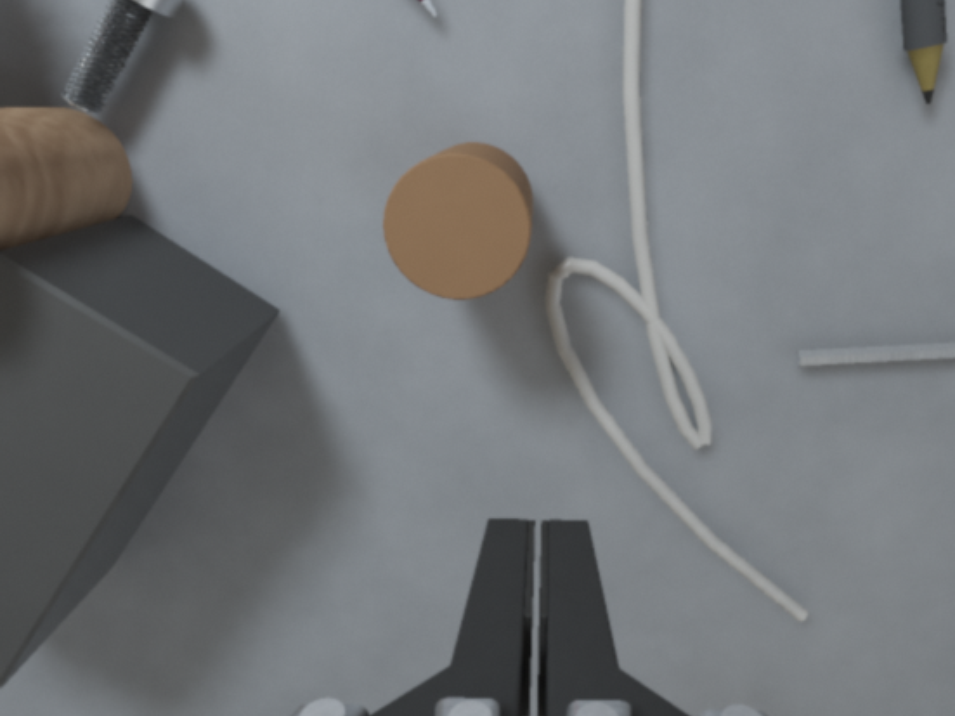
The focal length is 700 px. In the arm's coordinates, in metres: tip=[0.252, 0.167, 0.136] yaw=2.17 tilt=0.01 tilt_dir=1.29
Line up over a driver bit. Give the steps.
Driver bit: pixel (914, 352)
Going straight down, the gripper lands at: (539, 339)
Offset right in the image ~ 0.119 m
Offset up in the image ~ 0.000 m
Image right, in the arm's axes = (cos(yaw), sin(yaw)) = (cos(2.17), sin(2.17)) = (-0.564, 0.826)
Image up, in the arm's axes = (-sin(yaw), cos(yaw)) = (-0.826, -0.564)
Move = offset right * image right + offset up * image up = 0.119 * (-0.564, 0.826) + 0.000 * (-0.826, -0.564) = (-0.067, 0.098) m
Goal = tip + move = (0.252, 0.167) + (-0.067, 0.098) = (0.185, 0.265) m
Distance to move = sqrt((-0.067)**2 + 0.098**2) = 0.119 m
Lined up already (within 0.02 m)? 0.119 >= 0.02, so no
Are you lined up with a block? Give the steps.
Block: pixel (101, 403)
Going straight down, the gripper lands at: (539, 339)
Offset right in the image ~ -0.104 m
Offset up in the image ~ 0.000 m
Image right, in the arm's axes = (cos(yaw), sin(yaw)) = (cos(2.17), sin(2.17)) = (-0.564, 0.826)
Image up, in the arm's axes = (-sin(yaw), cos(yaw)) = (-0.826, -0.564)
Move = offset right * image right + offset up * image up = -0.104 * (-0.564, 0.826) + 0.000 * (-0.826, -0.564) = (0.059, -0.086) m
Goal = tip + move = (0.252, 0.167) + (0.059, -0.086) = (0.311, 0.081) m
Distance to move = sqrt(0.059**2 + (-0.086)**2) = 0.104 m
Lined up (within 0.02 m)? 0.104 >= 0.02, so no
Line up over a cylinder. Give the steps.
Cylinder: pixel (460, 221)
Going straight down, the gripper lands at: (539, 339)
Offset right in the image ~ -0.019 m
Offset up in the image ~ 0.045 m
Image right, in the arm's axes = (cos(yaw), sin(yaw)) = (cos(2.17), sin(2.17)) = (-0.564, 0.826)
Image up, in the arm's axes = (-sin(yaw), cos(yaw)) = (-0.826, -0.564)
Move = offset right * image right + offset up * image up = -0.019 * (-0.564, 0.826) + 0.045 * (-0.826, -0.564) = (-0.026, -0.041) m
Goal = tip + move = (0.252, 0.167) + (-0.026, -0.041) = (0.226, 0.126) m
Distance to move = sqrt((-0.026)**2 + (-0.041)**2) = 0.049 m
Lined up already (within 0.02 m)? 0.049 >= 0.02, so no
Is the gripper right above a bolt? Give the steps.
Bolt: pixel (120, 26)
Going straight down, the gripper lands at: (539, 339)
Offset right in the image ~ -0.112 m
Offset up in the image ~ 0.088 m
Image right, in the arm's axes = (cos(yaw), sin(yaw)) = (cos(2.17), sin(2.17)) = (-0.564, 0.826)
Image up, in the arm's axes = (-sin(yaw), cos(yaw)) = (-0.826, -0.564)
Move = offset right * image right + offset up * image up = -0.112 * (-0.564, 0.826) + 0.088 * (-0.826, -0.564) = (-0.010, -0.142) m
Goal = tip + move = (0.252, 0.167) + (-0.010, -0.142) = (0.242, 0.025) m
Distance to move = sqrt((-0.010)**2 + (-0.142)**2) = 0.142 m
Lined up (within 0.02 m)? 0.142 >= 0.02, so no
